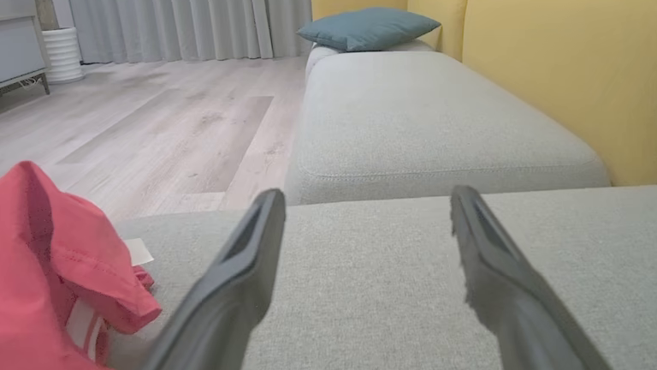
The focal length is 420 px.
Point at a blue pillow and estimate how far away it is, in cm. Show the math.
Position in the image: (375, 28)
Edges: (305, 39), (435, 20)
Span in the image = √((435 - 305)² + (39 - 20)²) = 131 px
Actual span ≈ 57.9 cm
Distance = focal length × actual span / span in the image = 420 × 57.9 / 131 = 185.6 cm
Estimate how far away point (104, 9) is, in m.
3.471
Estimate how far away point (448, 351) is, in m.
0.287
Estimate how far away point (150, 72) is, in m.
3.224
